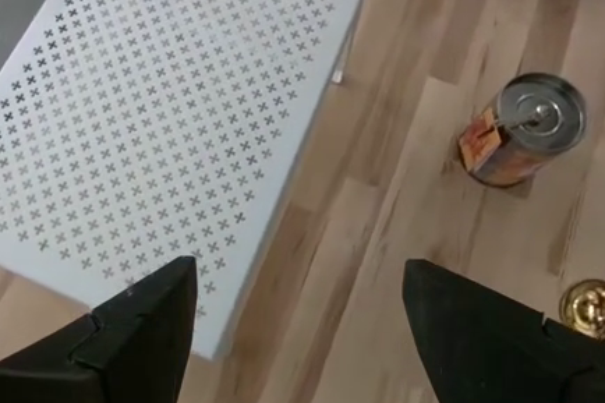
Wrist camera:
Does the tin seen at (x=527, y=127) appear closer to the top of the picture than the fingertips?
Yes
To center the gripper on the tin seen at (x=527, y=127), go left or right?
Right
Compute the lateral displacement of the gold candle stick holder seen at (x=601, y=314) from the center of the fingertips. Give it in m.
Right: 0.299 metres
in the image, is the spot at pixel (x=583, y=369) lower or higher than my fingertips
Lower
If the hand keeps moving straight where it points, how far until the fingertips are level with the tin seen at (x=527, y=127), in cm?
Approx. 28.8 centimetres
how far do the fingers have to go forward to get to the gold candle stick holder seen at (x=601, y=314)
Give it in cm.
Approx. 25.3 centimetres
